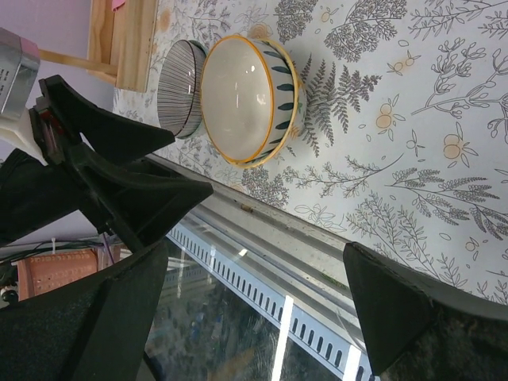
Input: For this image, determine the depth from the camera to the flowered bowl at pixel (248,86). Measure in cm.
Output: about 30.7 centimeters
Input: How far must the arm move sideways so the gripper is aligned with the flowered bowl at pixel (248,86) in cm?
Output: left: 0.9 centimeters
